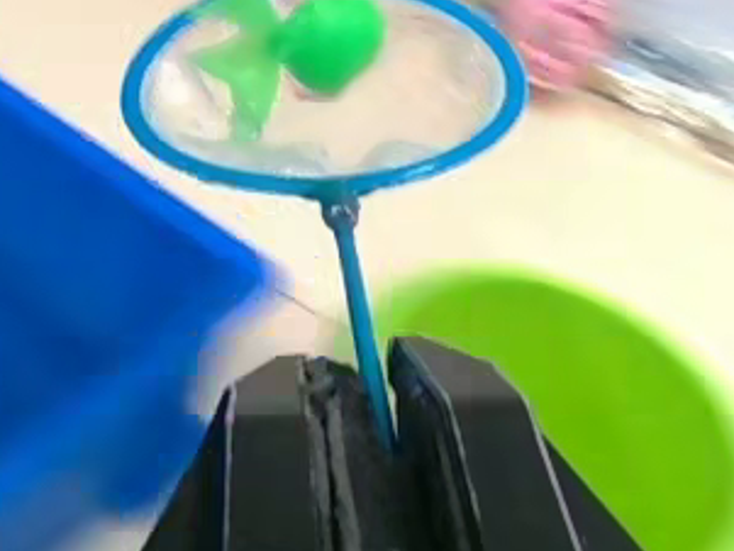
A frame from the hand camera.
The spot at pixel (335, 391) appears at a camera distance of 0.081 m.
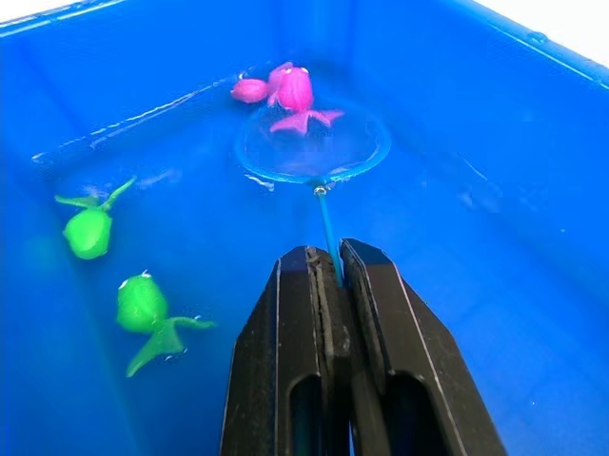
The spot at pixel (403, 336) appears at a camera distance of 0.061 m.
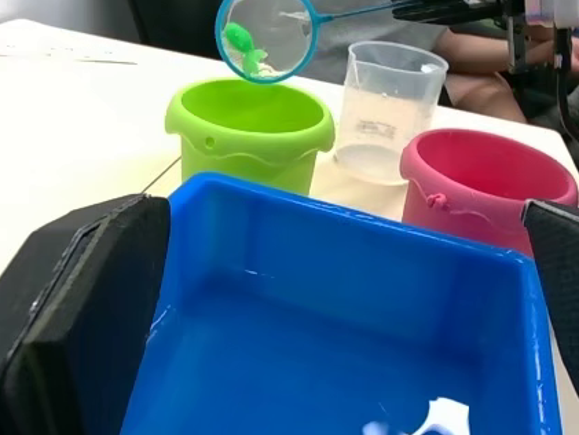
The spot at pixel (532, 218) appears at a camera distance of 0.097 m.
